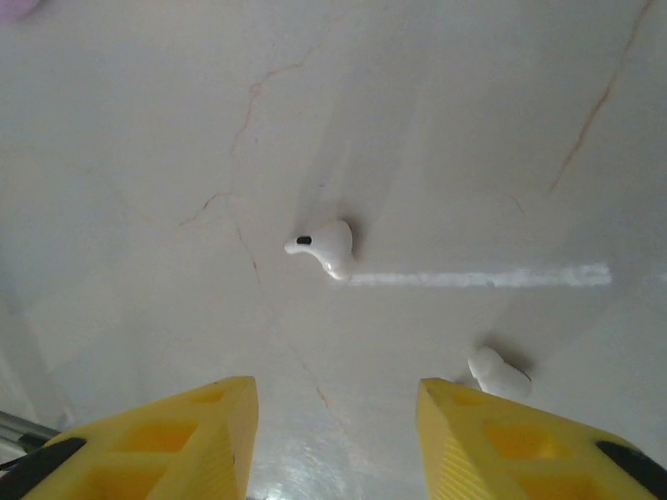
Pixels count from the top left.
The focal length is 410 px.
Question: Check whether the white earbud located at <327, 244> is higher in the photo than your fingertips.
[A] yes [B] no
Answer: [A] yes

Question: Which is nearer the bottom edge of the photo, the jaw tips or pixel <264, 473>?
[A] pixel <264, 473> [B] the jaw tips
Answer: [A] pixel <264, 473>

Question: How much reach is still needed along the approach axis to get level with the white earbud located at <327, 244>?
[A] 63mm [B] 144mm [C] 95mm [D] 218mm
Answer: [A] 63mm

